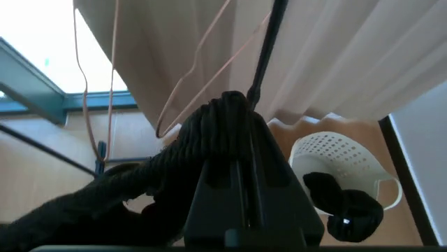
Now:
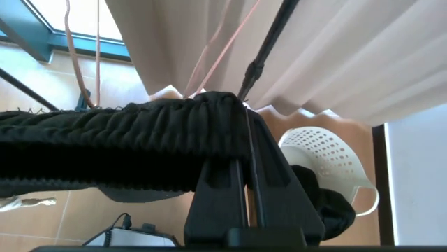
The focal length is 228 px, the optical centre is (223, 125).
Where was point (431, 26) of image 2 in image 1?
[399, 22]
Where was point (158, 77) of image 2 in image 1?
[165, 117]
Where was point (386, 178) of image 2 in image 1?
[406, 167]
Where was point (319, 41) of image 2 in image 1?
[304, 55]
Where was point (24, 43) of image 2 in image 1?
[43, 111]
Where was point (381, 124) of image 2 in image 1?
[386, 117]
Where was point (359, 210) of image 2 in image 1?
[385, 204]
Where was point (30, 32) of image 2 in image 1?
[47, 101]
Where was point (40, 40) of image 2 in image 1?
[55, 107]
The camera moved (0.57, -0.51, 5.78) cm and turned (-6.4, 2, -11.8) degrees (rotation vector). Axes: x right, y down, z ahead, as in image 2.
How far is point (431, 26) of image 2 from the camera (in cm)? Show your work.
In image 1: (399, 22)
Lens distortion: small
With the camera's turn undone = (399, 22) rotated by (6.4, -2, 11.8) degrees = (415, 33)
Disparity in x = 415 - 431 = -16 px
Pixels from centre = 415 - 223 = 192 px
Depth = (focal length * move right - pixels from centre * move ahead) / disparity = (228 * 0.57 - 192 * 5.78) / (-16) = (129.96 - 1109.76) / (-16) = -979.8 / (-16) = 61.2 cm
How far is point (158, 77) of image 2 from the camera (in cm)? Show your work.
In image 1: (165, 117)
Lens distortion: small
With the camera's turn undone = (165, 117) rotated by (6.4, -2, 11.8) degrees = (161, 78)
Disparity in x = 161 - 158 = 3 px, too small to triangulate
Estimated depth ~ 115.4 cm
